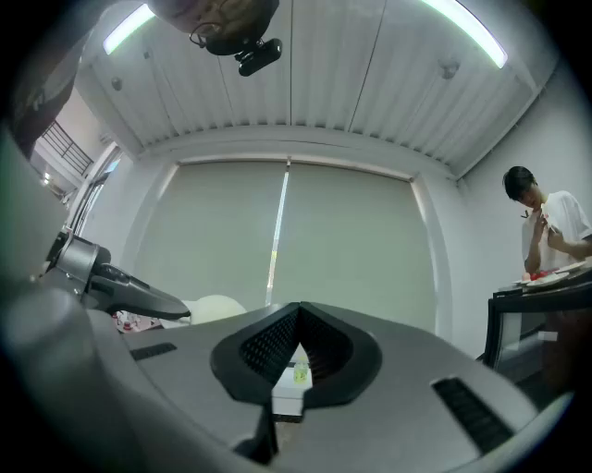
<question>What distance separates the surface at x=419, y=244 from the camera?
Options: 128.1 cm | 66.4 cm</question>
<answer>128.1 cm</answer>
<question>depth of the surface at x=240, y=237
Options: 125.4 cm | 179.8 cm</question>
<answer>125.4 cm</answer>
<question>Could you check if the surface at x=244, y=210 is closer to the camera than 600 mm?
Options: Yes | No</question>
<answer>No</answer>
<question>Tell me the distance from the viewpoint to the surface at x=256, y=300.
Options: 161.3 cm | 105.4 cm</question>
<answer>105.4 cm</answer>
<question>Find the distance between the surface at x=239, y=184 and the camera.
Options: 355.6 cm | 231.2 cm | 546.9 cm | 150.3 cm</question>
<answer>150.3 cm</answer>
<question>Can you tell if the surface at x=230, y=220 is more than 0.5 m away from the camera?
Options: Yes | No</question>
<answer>Yes</answer>
